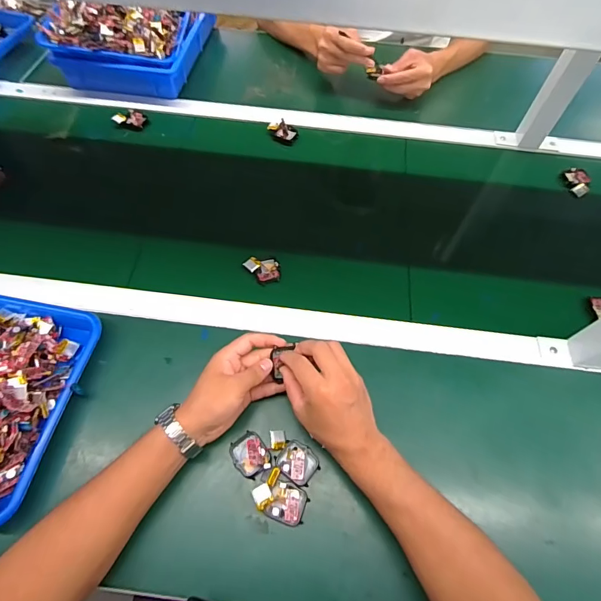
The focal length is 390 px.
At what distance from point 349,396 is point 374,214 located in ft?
2.364

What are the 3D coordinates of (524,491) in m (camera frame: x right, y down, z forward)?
(0.255, 0.217, 0.438)

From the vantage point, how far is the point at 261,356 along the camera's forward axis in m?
0.453

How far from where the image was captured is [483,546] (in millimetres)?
355

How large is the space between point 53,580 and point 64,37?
0.803m

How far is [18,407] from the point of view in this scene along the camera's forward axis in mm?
437

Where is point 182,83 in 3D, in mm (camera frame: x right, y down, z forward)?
(-228, -419, 746)

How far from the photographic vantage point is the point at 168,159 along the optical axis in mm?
731

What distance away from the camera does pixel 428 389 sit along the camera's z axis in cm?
49.7

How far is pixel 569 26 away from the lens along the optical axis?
0.223 meters

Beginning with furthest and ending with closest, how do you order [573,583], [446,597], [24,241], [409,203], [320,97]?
[409,203] → [320,97] → [24,241] → [573,583] → [446,597]

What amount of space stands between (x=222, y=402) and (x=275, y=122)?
0.520m

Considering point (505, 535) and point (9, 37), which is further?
point (9, 37)

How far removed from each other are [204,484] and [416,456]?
248 mm

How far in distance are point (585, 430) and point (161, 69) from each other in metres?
0.870

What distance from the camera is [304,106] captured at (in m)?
0.796

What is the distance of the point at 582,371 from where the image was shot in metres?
0.497

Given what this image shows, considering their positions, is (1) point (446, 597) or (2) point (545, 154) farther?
(2) point (545, 154)

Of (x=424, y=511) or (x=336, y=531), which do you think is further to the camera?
(x=336, y=531)

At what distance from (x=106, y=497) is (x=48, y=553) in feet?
0.190

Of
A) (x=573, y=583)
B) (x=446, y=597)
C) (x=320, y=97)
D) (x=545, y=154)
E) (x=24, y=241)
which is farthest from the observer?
(x=320, y=97)

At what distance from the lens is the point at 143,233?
746mm

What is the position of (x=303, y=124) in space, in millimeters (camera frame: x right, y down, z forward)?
(6, -320, 700)
